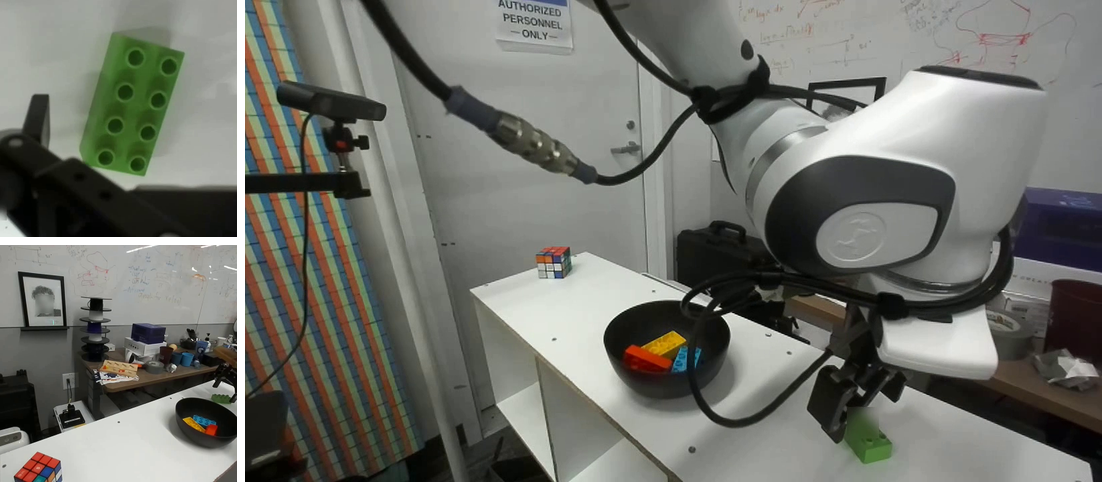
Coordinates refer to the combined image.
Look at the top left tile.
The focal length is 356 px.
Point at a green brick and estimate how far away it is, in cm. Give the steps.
Pixel: (129, 108)
Edges: (111, 169), (148, 41)
Span in pixels = √((148 − 111)² + (169 − 41)²) = 133 px
True span ≈ 6.8 cm
Depth = focal length × true span ÷ span in pixels = 356 × 6.8 ÷ 133 = 18.2 cm
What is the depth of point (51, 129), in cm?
19.7
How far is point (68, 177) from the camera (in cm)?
9.0
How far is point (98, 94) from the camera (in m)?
0.187
